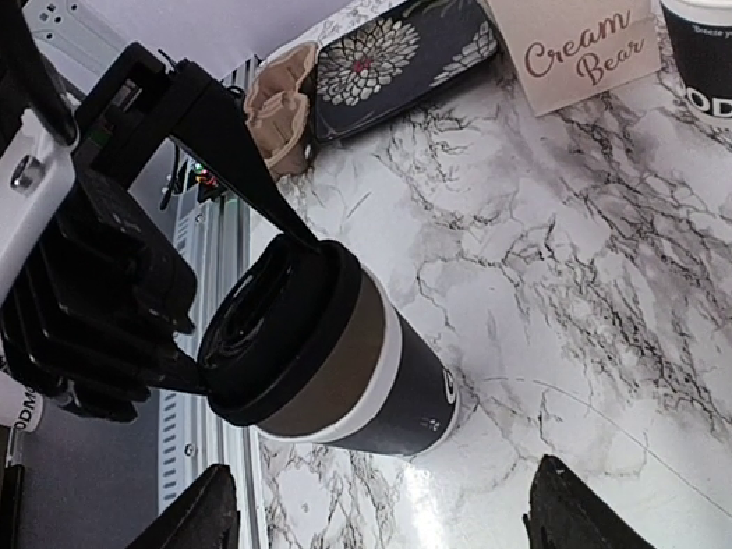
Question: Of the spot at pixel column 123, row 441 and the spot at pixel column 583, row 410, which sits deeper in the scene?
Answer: The spot at pixel column 123, row 441

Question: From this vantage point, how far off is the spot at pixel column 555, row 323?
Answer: Around 26.0 centimeters

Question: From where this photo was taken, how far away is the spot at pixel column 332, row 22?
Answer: Around 63.1 centimeters

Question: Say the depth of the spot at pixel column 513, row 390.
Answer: Around 25.5 centimeters

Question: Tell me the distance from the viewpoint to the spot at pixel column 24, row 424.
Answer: Around 54.2 centimeters

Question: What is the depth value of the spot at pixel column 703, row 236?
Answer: Around 23.0 centimeters

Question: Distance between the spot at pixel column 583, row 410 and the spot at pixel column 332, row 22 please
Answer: Around 61.5 centimeters

